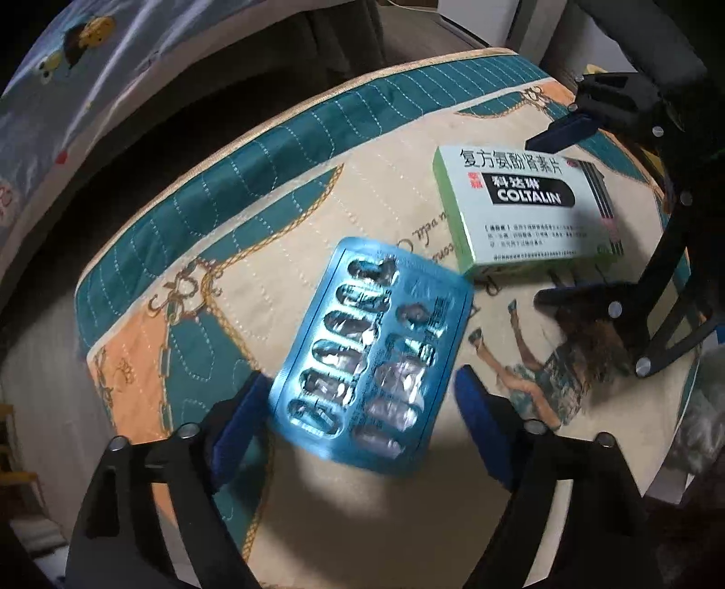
Find the depth of the point at (407, 384).
A. 4.3 inches
B. 2.9 inches
A.
Do you think the point at (532, 434) or the point at (552, 292) is closer to the camera?
A. the point at (532, 434)
B. the point at (552, 292)
A.
The point at (225, 324) — depth?
A. 2.8 inches
B. 4.8 inches
C. 8.3 inches
B.
What depth does the camera see the point at (436, 448) at?
A. 1.4 inches
B. 7.5 inches
C. 2.4 inches
D. 4.3 inches
D.
Is the gap between the camera and the point at (470, 442) smaller than 6 inches?
A. Yes
B. No
A.
